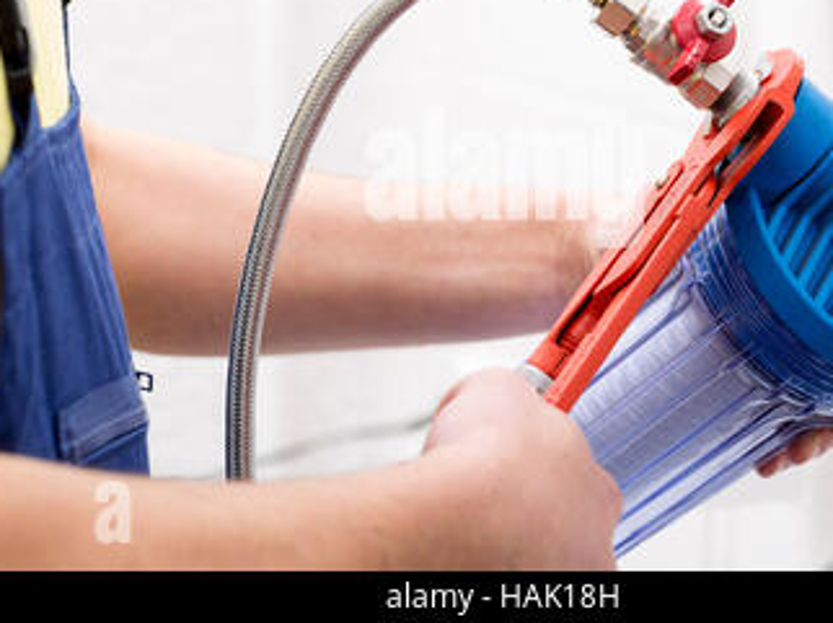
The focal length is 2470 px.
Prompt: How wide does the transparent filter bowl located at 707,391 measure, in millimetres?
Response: 106 mm

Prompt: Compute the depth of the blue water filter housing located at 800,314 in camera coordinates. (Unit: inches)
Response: 51 in

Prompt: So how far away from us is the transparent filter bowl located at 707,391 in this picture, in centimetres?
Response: 138 cm

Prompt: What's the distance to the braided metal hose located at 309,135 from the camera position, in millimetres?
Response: 1275 mm

